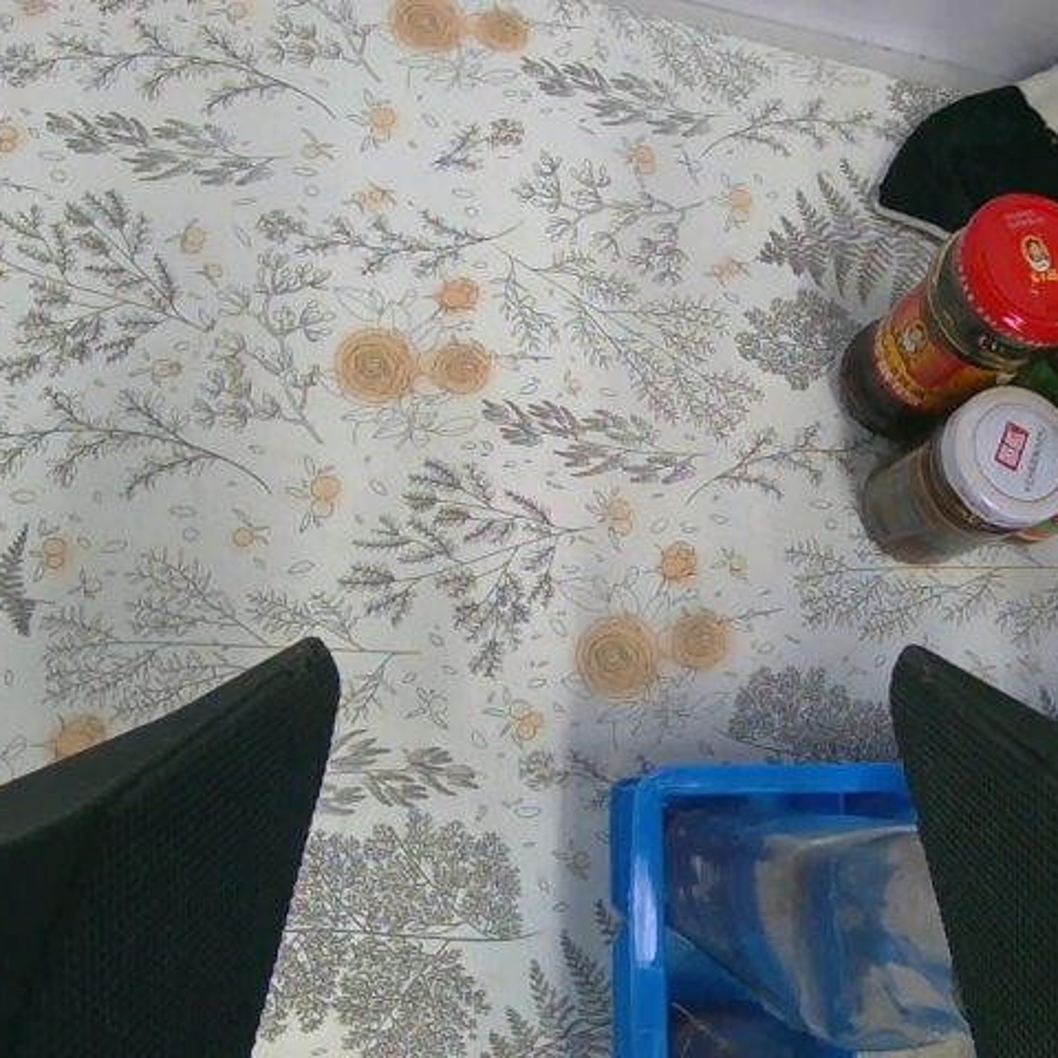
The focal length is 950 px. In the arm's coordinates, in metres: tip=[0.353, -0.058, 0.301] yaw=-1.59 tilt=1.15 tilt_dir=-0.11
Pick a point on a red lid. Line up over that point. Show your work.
Red lid: at (1032, 263)
Going straight down, the gripper lands at: (492, 747)
Gap right in the image ≈ 0.198 m
Gap up in the image ≈ 0.187 m
Image right, in the arm's axes = (cos(yaw), sin(yaw)) = (cos(-1.59), sin(-1.59)) = (-0.019, -1.000)
Image up, in the arm's axes = (-sin(yaw), cos(yaw)) = (1.000, -0.019)
Move = gap right × image right + gap up × image up = 0.198 × (-0.019, -1.000) + 0.187 × (1.000, -0.019) = (0.183, -0.202) m
Target = tip + move = (0.353, -0.058) + (0.183, -0.202) = (0.536, -0.260) m
Distance to move = √(0.183² + (-0.202)²) = 0.273 m
Lined up already (within 0.02 m)? 0.273 ≥ 0.02, so no
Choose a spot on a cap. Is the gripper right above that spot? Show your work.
Cap: at (1006, 441)
Going straight down, the gripper lands at: (492, 747)
Gap right in the image ≈ 0.206 m
Gap up in the image ≈ 0.126 m
Image right, in the arm's axes = (cos(yaw), sin(yaw)) = (cos(-1.59), sin(-1.59)) = (-0.019, -1.000)
Image up, in the arm's axes = (-sin(yaw), cos(yaw)) = (1.000, -0.019)
Move = gap right × image right + gap up × image up = 0.206 × (-0.019, -1.000) + 0.126 × (1.000, -0.019) = (0.122, -0.208) m
Target = tip + move = (0.353, -0.058) + (0.122, -0.208) = (0.475, -0.266) m
Distance to move = √(0.122² + (-0.208)²) = 0.241 m
Lined up (within 0.02 m)? 0.241 ≥ 0.02, so no
